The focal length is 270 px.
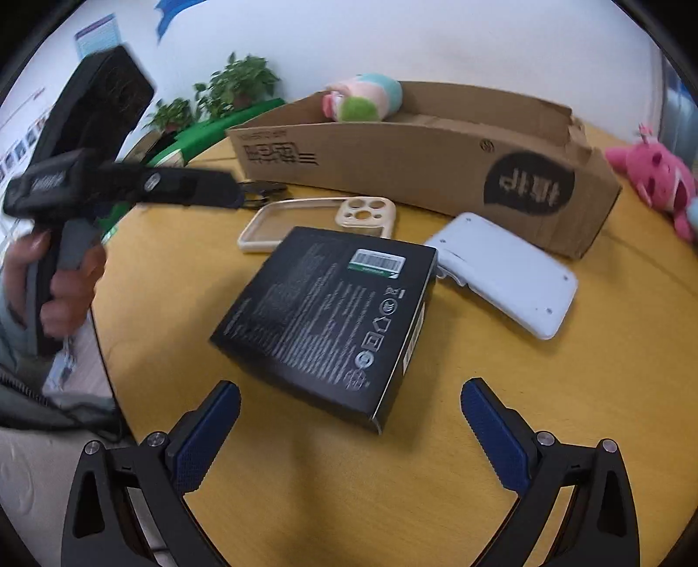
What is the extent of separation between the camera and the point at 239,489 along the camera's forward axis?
122mm

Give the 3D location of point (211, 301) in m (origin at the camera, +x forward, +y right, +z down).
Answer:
(0.220, -0.124, -0.002)

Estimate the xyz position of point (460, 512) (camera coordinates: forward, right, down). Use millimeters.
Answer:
(97, 57, 106)

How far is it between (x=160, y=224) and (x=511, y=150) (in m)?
0.493

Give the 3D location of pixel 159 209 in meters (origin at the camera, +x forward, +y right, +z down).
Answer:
(0.419, -0.381, -0.188)

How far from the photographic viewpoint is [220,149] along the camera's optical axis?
0.567 metres

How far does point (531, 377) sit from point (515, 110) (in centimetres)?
46.1

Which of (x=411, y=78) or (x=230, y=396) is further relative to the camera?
(x=411, y=78)

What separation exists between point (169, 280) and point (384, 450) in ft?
0.918

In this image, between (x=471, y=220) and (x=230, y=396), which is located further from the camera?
(x=471, y=220)

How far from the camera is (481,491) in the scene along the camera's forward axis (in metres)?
0.101

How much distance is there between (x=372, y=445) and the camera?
13.0cm

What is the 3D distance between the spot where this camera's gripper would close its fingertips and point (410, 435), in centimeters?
4.6

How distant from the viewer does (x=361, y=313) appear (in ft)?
0.426

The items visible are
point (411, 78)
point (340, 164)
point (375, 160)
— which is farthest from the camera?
point (411, 78)

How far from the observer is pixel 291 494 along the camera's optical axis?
0.389ft

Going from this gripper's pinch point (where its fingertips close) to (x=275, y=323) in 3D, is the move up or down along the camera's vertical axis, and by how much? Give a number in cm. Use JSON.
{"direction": "up", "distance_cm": 2.6}

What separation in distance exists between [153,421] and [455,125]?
571 millimetres

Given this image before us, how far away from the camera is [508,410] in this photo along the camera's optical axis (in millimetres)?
80

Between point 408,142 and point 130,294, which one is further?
point 130,294

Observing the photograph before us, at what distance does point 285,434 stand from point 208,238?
25.0 centimetres

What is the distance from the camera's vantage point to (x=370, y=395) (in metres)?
0.105

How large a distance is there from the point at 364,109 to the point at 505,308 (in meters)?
0.357

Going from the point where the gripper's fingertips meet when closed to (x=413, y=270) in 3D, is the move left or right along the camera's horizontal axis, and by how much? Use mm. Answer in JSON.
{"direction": "right", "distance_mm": 33}

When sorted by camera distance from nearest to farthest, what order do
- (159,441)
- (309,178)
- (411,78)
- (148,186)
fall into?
(159,441) → (148,186) → (309,178) → (411,78)

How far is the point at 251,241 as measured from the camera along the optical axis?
25.7cm

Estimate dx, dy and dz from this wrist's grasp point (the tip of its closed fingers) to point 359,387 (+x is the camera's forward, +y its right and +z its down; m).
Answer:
(-0.021, 0.003, -0.002)
